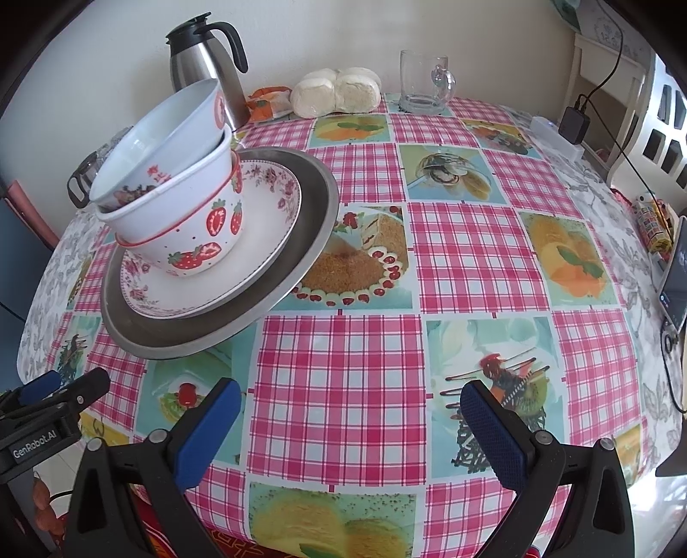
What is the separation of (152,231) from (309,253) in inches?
4.02

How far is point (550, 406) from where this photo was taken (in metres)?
0.15

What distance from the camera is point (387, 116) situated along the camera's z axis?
354mm

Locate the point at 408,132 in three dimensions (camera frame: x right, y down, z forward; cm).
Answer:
(8.8, -24.7, 31.8)

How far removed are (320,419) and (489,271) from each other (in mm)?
183

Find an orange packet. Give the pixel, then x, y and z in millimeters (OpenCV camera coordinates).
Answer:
[266,102], at (-148, -363, 361)

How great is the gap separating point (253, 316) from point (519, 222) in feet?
0.89

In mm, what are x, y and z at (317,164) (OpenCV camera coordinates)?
(-27, -121, 209)

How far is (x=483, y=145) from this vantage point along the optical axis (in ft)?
0.98

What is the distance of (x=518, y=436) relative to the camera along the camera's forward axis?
63mm

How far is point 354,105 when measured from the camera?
1.161 ft

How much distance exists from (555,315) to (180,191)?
296 mm

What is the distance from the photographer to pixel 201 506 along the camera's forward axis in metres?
0.14

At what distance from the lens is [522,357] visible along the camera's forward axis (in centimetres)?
17.0

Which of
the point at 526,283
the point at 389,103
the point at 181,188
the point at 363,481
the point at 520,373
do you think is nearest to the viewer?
the point at 181,188

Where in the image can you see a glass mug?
[423,81]

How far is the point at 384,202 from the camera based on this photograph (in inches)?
10.11

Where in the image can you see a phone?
[676,279]

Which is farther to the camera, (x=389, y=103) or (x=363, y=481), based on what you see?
(x=389, y=103)
